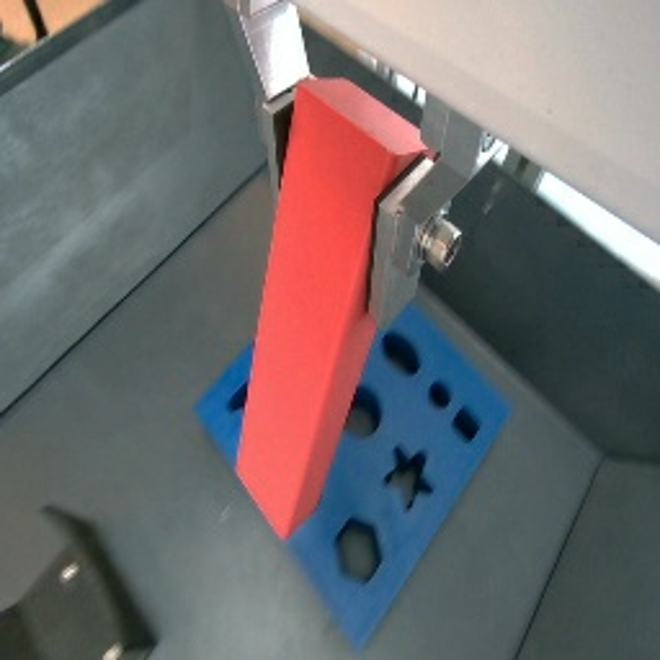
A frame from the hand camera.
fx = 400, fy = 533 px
The spot at (204, 109) sits 54.6 centimeters from the camera.
Along the camera's viewing axis, the spot at (449, 354) is 42.5 centimeters out.
The camera depth at the spot at (462, 506) is 41.7 centimeters.
The distance separating the spot at (514, 220) and the spot at (449, 354) is roughly 12.1 centimeters.
